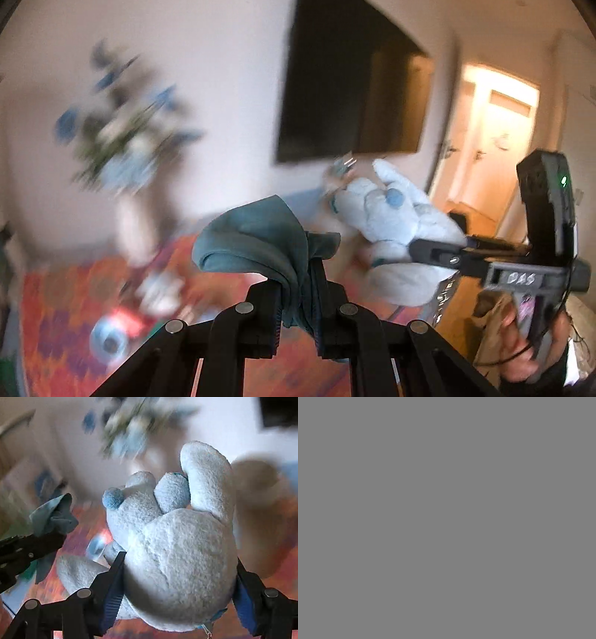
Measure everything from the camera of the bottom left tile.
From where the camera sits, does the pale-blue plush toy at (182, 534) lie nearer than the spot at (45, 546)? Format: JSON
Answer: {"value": true}
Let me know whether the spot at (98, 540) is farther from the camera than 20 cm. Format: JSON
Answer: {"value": true}
